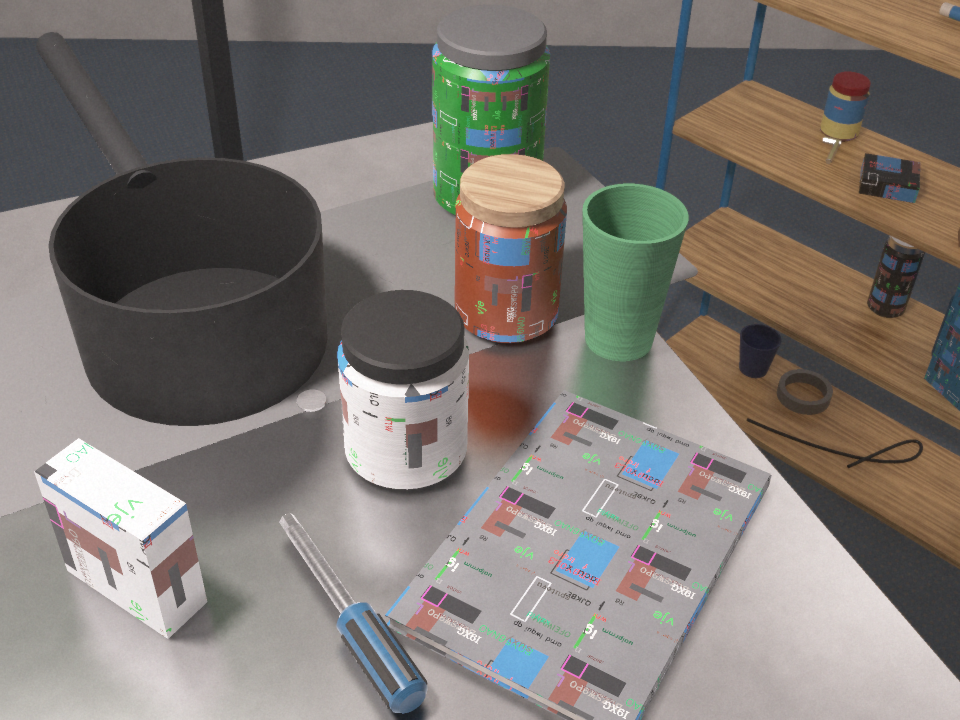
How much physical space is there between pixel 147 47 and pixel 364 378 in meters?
2.74

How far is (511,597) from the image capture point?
2.100ft

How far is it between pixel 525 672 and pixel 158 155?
7.718 feet

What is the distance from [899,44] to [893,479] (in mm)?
789

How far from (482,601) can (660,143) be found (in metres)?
2.32

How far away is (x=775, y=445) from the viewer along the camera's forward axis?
204.7 centimetres

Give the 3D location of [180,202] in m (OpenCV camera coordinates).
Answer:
(-0.211, -0.111, 0.825)

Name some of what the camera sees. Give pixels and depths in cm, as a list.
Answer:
- jar (486, 91): 84.0 cm
- cup (628, 266): 74.0 cm

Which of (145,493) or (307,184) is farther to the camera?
(307,184)

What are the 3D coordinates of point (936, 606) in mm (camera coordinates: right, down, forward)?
(706, 381, 1812)

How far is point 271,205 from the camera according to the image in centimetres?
81.7

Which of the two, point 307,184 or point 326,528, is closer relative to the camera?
point 326,528

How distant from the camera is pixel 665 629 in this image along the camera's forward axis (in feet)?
2.06

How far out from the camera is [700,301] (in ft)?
7.76

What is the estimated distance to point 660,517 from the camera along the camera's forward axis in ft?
2.25

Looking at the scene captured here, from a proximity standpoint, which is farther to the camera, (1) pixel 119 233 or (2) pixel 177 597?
(1) pixel 119 233

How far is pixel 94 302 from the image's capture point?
0.69 meters

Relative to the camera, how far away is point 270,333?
0.72 metres
